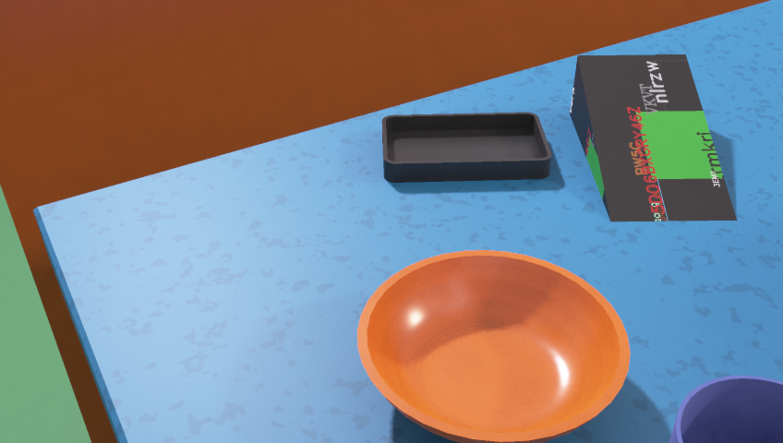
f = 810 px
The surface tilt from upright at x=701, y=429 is 3°.
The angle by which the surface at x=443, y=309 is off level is 41°.
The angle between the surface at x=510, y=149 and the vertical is 90°.
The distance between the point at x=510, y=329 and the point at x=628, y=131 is 13 cm.
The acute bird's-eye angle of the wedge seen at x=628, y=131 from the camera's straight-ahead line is 0°.
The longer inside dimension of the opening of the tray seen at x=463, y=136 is 7 cm.
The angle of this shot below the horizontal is 36°.
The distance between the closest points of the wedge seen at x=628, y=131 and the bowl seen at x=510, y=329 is 7 cm.
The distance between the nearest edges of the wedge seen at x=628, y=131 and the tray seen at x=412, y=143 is 2 cm.
